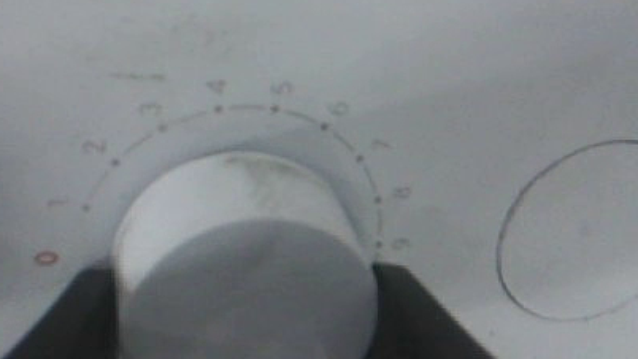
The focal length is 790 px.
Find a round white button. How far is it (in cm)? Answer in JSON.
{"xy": [248, 283], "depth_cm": 10.5}
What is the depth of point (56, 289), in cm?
12.1
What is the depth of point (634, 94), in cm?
12.6
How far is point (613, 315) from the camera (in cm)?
14.5
